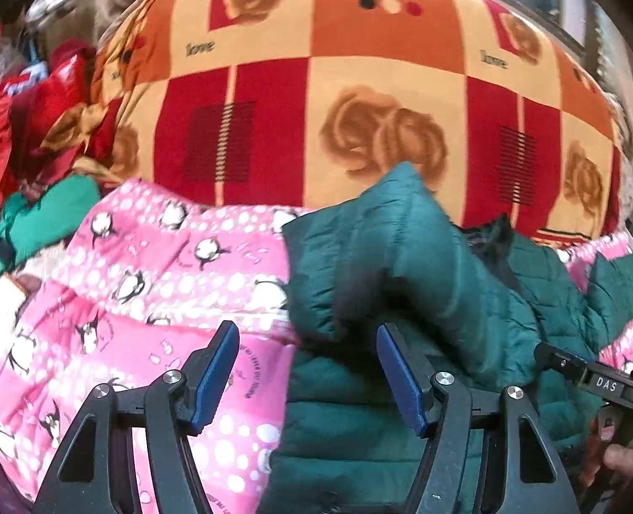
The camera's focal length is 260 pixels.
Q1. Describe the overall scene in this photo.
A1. A dark gripper with blue pads reaches toward a quilted green garment lying on pink fabric with animal figures and white dots. Behind it is a large patterned cover in red, orange and cream with brown roses. Part of a hand and another dark device show at the right, and more cloth is piled at the left.

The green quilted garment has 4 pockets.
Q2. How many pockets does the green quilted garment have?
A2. 4 pockets

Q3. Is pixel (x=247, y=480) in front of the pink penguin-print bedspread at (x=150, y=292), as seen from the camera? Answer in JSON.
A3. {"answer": true}

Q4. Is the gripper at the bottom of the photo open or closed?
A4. Open

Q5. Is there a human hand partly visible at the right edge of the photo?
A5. Yes

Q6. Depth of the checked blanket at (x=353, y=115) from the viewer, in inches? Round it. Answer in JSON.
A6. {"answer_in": 14}

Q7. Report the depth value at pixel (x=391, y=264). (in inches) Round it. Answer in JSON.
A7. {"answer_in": 6}

